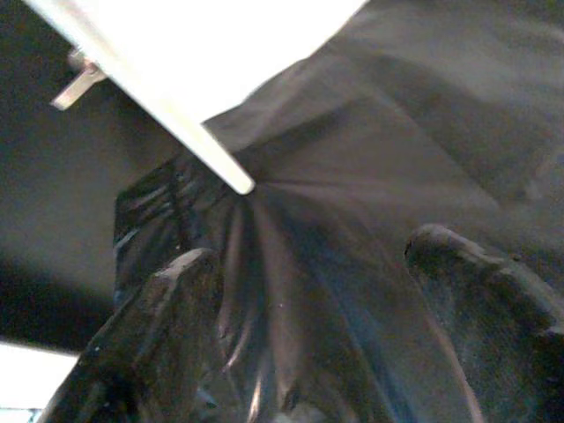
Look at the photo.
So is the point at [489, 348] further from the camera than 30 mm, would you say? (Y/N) Y.
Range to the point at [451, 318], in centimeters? Approx. 8.4 cm.
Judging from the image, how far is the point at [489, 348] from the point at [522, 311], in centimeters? Approx. 1.3 cm.
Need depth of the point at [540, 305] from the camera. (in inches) Approx. 2.4 in.
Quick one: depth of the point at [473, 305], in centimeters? Approx. 7.6 cm.
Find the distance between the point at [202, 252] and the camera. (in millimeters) Approx. 95 mm.
